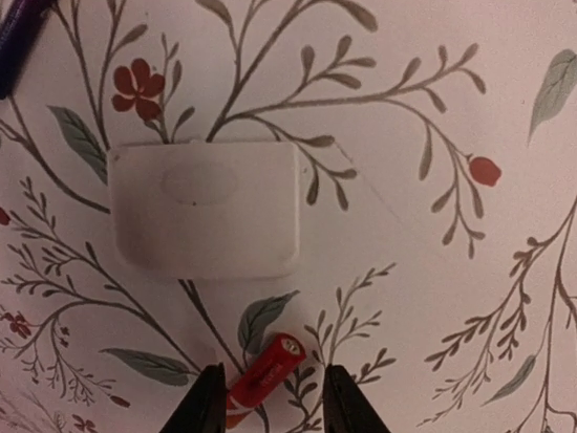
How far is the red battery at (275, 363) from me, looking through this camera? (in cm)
9.7 cm.
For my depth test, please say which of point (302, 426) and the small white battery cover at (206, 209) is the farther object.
Point (302, 426).
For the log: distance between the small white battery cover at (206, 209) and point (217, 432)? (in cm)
6.2 cm.
